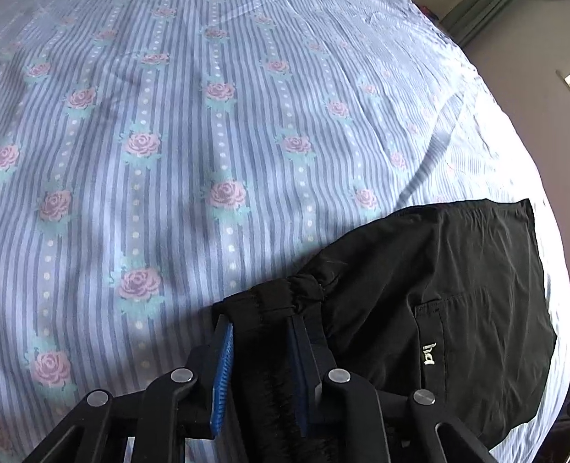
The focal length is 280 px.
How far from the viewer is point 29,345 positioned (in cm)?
8.3

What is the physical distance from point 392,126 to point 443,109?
0.180 m

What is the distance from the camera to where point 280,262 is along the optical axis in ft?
0.496

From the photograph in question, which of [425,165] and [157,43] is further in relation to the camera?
[425,165]

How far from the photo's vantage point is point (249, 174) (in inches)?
6.42

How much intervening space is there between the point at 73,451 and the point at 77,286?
0.284 feet

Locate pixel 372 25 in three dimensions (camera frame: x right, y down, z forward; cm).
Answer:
(15.6, -35.0, 37.1)

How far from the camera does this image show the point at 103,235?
0.119m

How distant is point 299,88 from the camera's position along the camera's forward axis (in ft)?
0.698

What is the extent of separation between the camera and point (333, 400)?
0.223ft

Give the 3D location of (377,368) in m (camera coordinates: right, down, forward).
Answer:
(0.052, 0.073, 0.135)

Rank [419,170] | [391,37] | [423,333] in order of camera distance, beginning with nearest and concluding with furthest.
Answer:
1. [423,333]
2. [419,170]
3. [391,37]

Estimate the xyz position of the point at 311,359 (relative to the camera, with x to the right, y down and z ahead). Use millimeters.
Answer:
(9, 40, 83)

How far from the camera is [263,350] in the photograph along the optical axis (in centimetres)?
12.2

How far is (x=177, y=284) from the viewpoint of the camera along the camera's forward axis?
12.6 centimetres

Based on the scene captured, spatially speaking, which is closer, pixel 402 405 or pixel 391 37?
pixel 402 405

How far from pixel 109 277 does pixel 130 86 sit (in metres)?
0.130

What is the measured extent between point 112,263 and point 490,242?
0.332m

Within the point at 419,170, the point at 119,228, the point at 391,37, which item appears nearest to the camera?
the point at 119,228

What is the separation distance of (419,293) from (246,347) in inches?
4.49

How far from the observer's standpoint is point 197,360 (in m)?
0.082

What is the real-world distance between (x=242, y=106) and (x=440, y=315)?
198 millimetres
